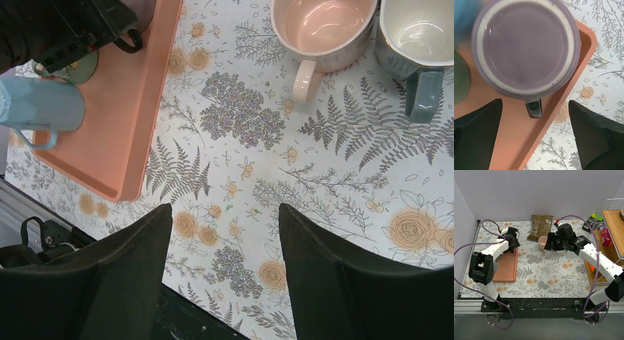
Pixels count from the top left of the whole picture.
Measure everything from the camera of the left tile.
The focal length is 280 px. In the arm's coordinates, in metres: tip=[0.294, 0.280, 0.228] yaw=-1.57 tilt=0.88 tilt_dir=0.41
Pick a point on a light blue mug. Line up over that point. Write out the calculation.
Light blue mug: pixel (42, 103)
Where the gripper would land: (302, 175)
Error right in the picture ≈ -0.354 m
Error up in the picture ≈ 0.098 m
Picture right, in the arm's axes = (cos(yaw), sin(yaw)) = (cos(-1.57), sin(-1.57)) = (0.001, -1.000)
Picture up, in the arm's axes = (-sin(yaw), cos(yaw)) = (1.000, 0.001)
Move = error right × picture right + error up × picture up = -0.354 × (0.001, -1.000) + 0.098 × (1.000, 0.001) = (0.098, 0.354) m
Target = tip + move = (0.294, 0.280) + (0.098, 0.354) = (0.392, 0.634) m
Distance to move = √(0.098² + 0.354²) = 0.367 m
Lined up to begin with (within 0.02 m)? 0.367 ≥ 0.02, so no
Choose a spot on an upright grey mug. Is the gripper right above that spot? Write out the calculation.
Upright grey mug: pixel (419, 35)
Where the gripper would land: (302, 175)
Error right in the picture ≈ 0.112 m
Error up in the picture ≈ 0.146 m
Picture right, in the arm's axes = (cos(yaw), sin(yaw)) = (cos(-1.57), sin(-1.57)) = (0.001, -1.000)
Picture up, in the arm's axes = (-sin(yaw), cos(yaw)) = (1.000, 0.001)
Move = error right × picture right + error up × picture up = 0.112 × (0.001, -1.000) + 0.146 × (1.000, 0.001) = (0.146, -0.112) m
Target = tip + move = (0.294, 0.280) + (0.146, -0.112) = (0.440, 0.168) m
Distance to move = √(0.146² + (-0.112)²) = 0.184 m
Lined up (within 0.02 m)? 0.184 ≥ 0.02, so no
